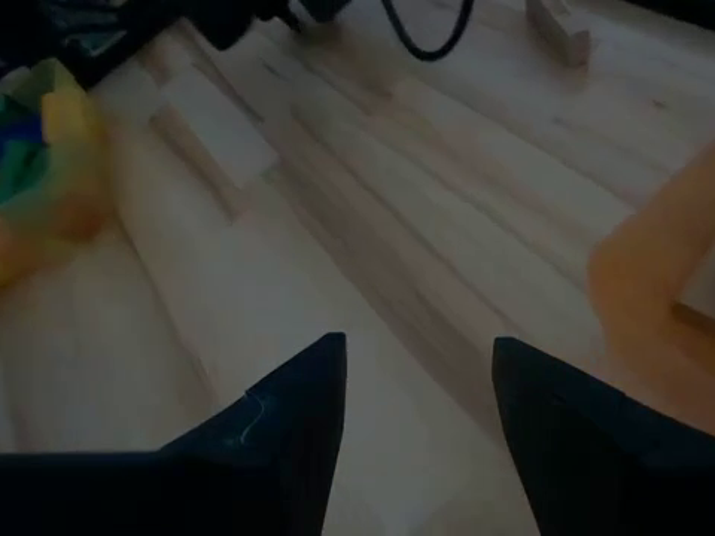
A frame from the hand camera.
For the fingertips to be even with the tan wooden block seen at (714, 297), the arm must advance 10.1 cm.
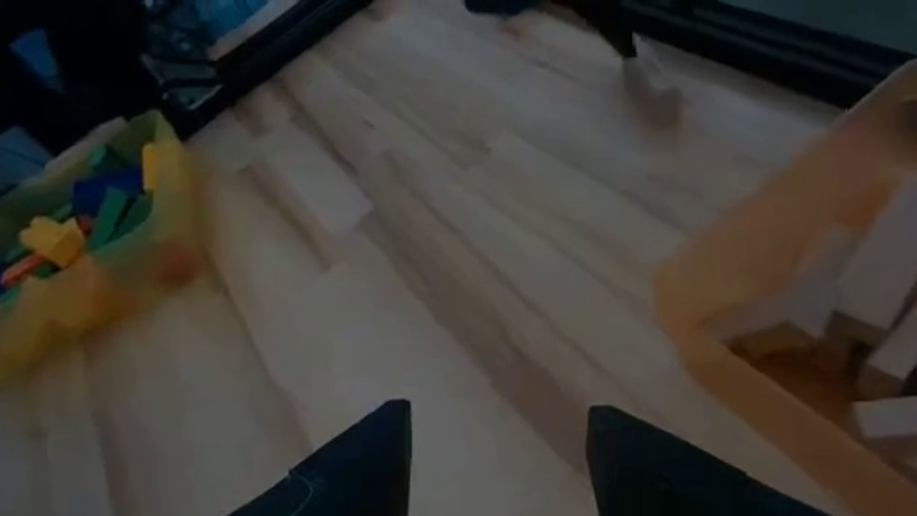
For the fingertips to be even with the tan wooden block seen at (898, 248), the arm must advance 14.2 cm.
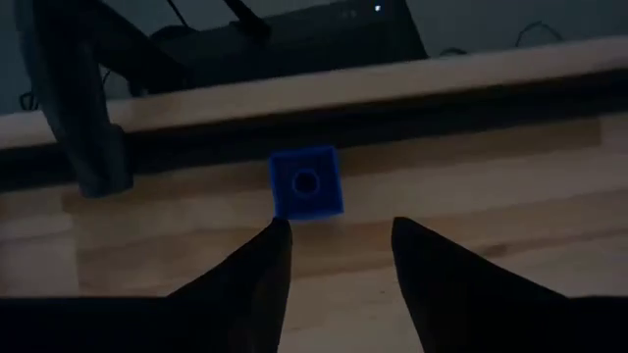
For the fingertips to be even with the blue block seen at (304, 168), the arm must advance 4.6 cm.
